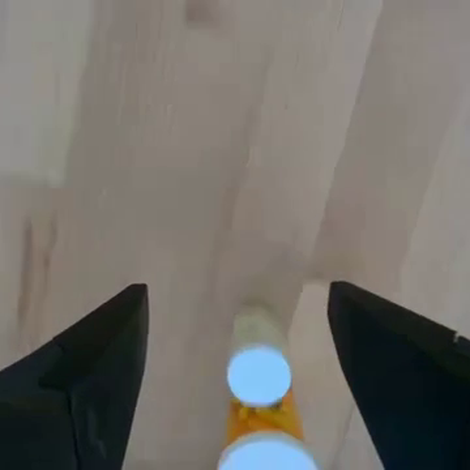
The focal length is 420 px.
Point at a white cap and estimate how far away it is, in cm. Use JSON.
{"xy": [266, 449], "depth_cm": 17.6}
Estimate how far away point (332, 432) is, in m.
0.241
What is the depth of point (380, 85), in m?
0.211
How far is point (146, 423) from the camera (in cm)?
25.1
